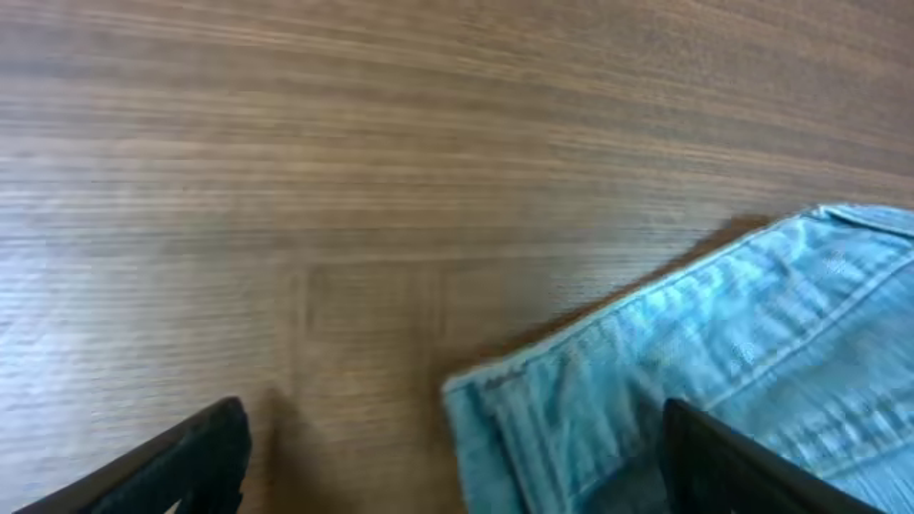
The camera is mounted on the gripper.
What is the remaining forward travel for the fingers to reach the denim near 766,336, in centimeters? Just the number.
6.7
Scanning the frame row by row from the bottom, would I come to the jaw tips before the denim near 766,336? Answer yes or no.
Yes.
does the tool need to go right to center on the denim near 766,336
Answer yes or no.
Yes.
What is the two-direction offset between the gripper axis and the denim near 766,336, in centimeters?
right 11.3 / down 2.7
